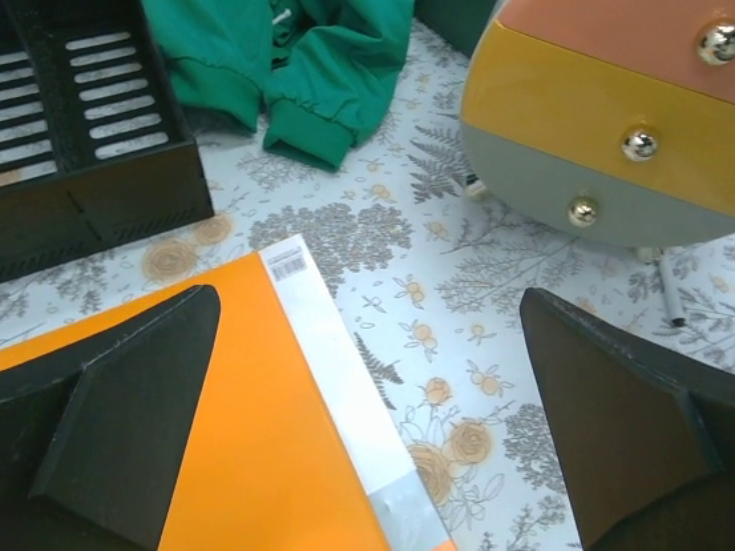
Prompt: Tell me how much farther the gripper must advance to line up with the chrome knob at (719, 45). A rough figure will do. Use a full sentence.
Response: The forward distance from the fingertips along the gripper's pointing direction to the chrome knob at (719, 45) is 16 cm.

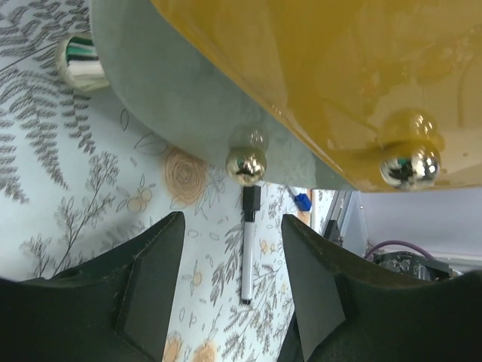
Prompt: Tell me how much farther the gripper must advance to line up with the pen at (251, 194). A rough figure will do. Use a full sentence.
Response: The forward distance from the fingertips along the gripper's pointing direction to the pen at (251, 194) is 8 cm.

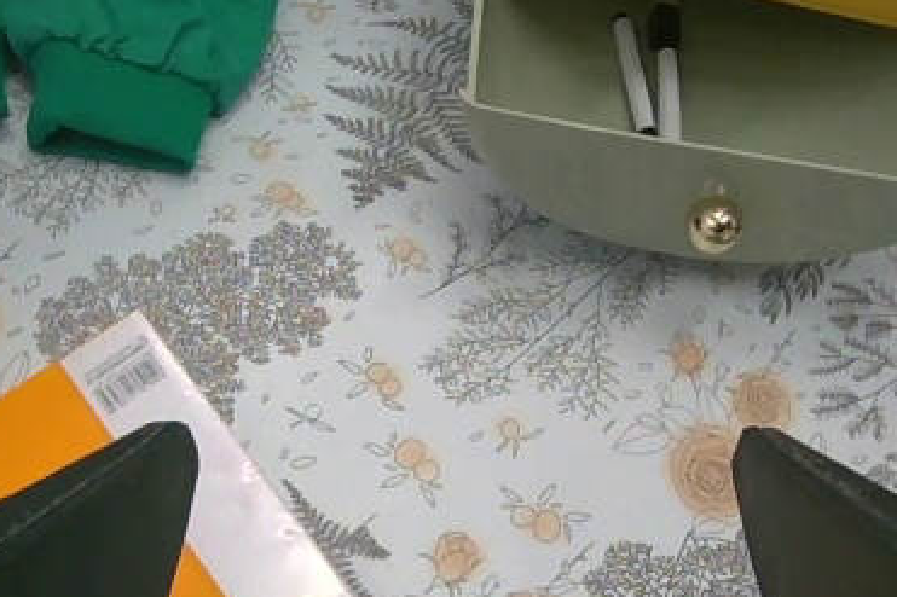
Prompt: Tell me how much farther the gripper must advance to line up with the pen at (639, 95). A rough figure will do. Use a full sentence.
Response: The forward distance from the fingertips along the gripper's pointing direction to the pen at (639, 95) is 28 cm.

